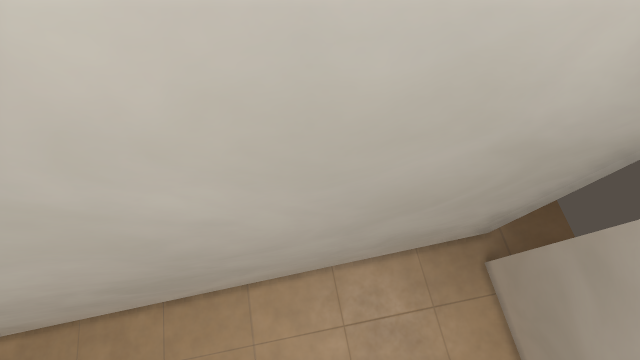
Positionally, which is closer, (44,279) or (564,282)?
(44,279)

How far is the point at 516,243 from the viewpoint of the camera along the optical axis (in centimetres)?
151.6

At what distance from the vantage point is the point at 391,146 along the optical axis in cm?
40.6

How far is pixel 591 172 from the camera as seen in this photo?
0.769 m

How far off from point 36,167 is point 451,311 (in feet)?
5.085

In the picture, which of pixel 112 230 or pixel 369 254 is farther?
pixel 369 254

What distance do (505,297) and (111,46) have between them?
1608 mm

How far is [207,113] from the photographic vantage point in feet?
0.889

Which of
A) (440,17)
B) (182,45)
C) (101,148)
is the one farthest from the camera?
(101,148)

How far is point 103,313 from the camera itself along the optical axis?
4.935ft

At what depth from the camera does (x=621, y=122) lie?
49.0 cm

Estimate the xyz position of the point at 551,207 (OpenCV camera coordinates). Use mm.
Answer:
(1140, 135, 1563)

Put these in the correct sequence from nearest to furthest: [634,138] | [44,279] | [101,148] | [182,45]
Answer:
[182,45], [101,148], [634,138], [44,279]

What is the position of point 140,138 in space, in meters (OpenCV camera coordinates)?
(-0.161, -0.037, 0.285)

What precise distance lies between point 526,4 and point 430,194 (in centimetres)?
47.0

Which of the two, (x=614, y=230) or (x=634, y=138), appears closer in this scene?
(x=634, y=138)

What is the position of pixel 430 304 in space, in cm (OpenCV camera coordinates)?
(50.6, 57.0, 145.2)

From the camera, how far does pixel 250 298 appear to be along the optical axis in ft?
5.000

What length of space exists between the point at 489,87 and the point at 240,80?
246 mm

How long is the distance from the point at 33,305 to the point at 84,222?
80.2cm

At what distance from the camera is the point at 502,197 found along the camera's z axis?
83.6cm

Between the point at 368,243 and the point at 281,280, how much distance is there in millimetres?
618

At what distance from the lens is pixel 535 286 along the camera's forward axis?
3.731 feet
